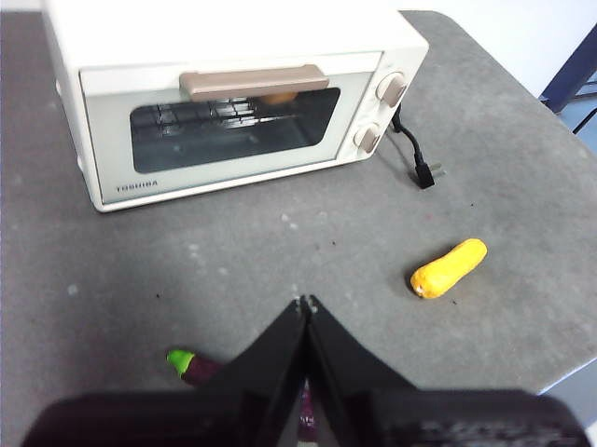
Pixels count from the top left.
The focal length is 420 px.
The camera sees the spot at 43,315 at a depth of 0.397 m.
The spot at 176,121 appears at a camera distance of 0.395 m.
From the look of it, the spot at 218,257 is 0.479 m from the camera.
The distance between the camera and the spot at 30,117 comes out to 0.529 m.
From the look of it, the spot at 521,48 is 1.359 m from the camera.
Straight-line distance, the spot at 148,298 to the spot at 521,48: 1.410 m.
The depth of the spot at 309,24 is 0.418 m.
